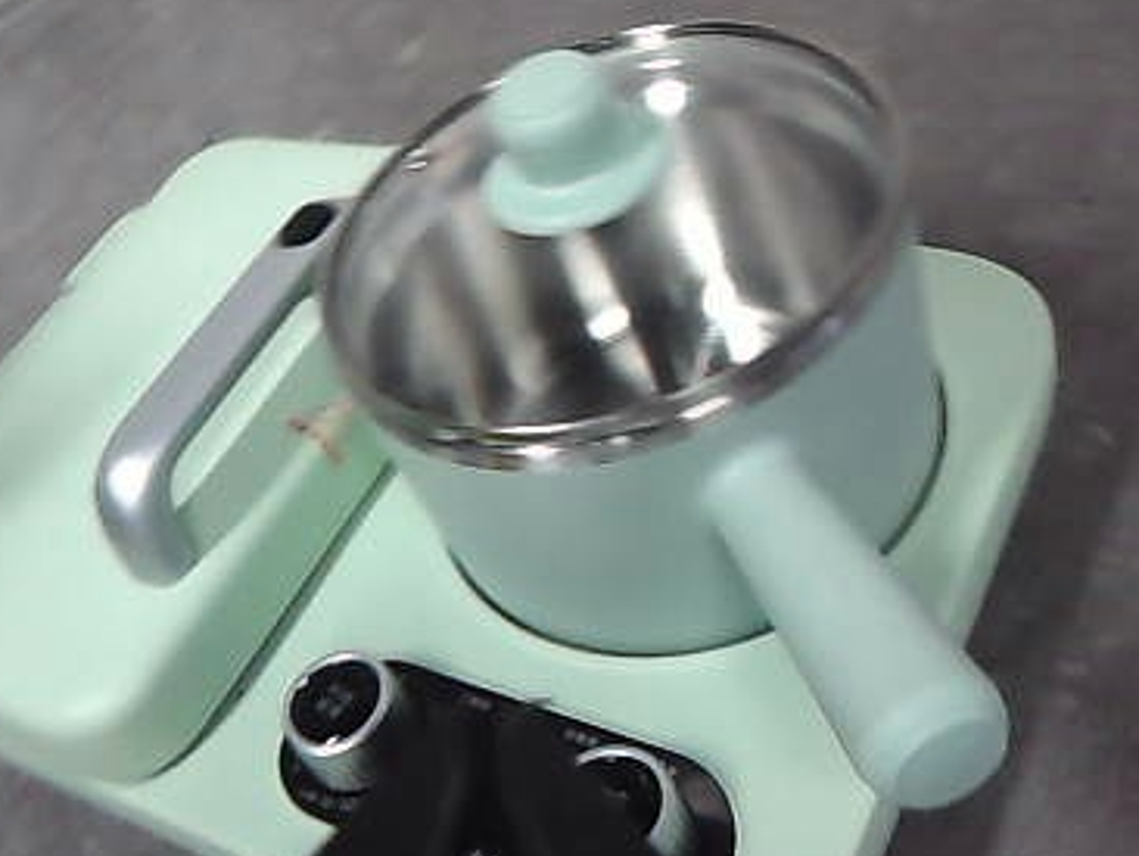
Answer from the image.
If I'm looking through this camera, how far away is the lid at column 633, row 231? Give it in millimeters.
Its depth is about 374 mm.

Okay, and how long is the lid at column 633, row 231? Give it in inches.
It's about 5.9 in long.

